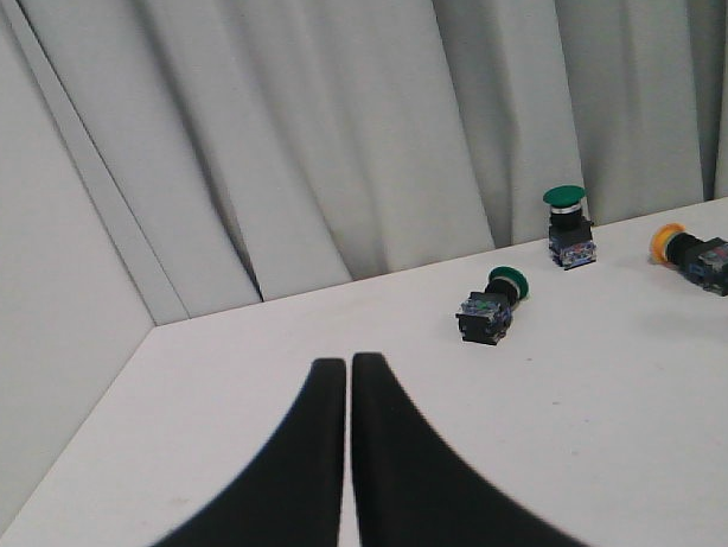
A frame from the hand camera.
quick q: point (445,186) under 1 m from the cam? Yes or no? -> yes
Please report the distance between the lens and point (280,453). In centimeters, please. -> 8.0 cm
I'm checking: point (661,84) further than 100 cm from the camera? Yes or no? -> no
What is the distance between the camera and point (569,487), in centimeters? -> 35.3 cm
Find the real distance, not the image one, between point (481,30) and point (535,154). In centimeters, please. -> 13.6 cm
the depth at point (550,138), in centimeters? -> 59.0 cm
